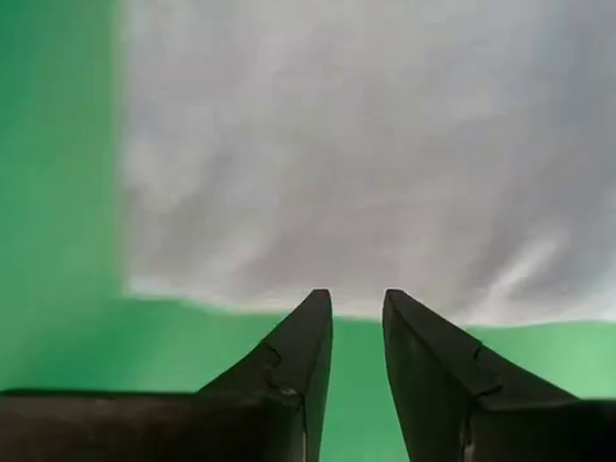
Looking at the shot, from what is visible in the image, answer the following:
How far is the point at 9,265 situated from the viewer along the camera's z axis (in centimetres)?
18.9

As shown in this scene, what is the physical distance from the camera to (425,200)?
0.625 ft

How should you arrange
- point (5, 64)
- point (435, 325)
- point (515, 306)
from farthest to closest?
point (515, 306), point (5, 64), point (435, 325)

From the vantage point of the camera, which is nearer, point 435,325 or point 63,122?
point 435,325

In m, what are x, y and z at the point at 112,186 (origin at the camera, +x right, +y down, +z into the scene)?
(-0.085, -0.019, 0.180)

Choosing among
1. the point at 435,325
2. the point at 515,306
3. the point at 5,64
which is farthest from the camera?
the point at 515,306

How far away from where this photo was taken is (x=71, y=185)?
0.585 feet

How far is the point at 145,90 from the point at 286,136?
0.196 feet

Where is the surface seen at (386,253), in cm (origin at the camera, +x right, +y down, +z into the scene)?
(3.8, 1.1, 19.9)

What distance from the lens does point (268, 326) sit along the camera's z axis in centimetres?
21.0

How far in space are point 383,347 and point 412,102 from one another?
12.3 cm

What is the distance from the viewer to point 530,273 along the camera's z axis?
0.21 meters

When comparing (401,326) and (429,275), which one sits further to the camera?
(429,275)

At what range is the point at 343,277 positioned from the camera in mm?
202

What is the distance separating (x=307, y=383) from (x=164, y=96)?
14.4cm

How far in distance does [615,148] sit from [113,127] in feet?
0.72

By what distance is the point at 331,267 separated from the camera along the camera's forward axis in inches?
7.88

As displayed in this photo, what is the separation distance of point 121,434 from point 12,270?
0.20 meters

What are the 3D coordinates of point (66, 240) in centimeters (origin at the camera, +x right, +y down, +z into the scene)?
(-11.0, 0.4, 18.7)

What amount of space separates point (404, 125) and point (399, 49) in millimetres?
30

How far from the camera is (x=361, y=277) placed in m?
0.20

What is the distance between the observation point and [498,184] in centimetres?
19.0
